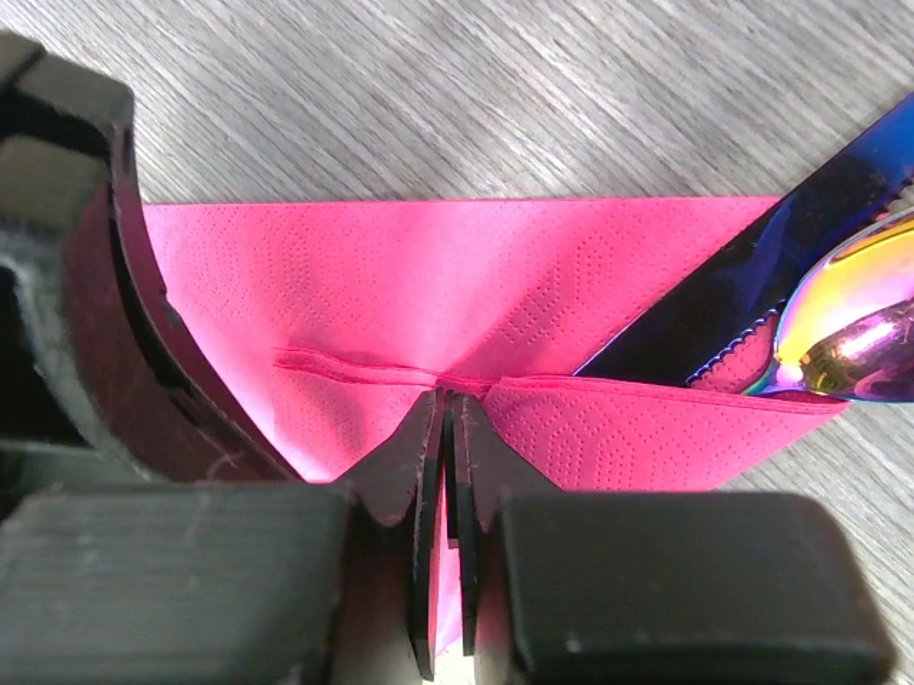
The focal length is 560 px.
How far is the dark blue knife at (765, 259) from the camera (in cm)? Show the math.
Real size ≈ 1.6 cm
Endpoints: (742, 231), (792, 292)
Size in pixels = √((792 - 742)² + (292 - 231)²) = 79 px
Depth = focal length · real size / size in pixels = 560 · 1.6 / 79 = 11.3 cm
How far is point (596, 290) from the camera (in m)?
0.13
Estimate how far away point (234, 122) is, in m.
0.16
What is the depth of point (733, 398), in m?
0.12
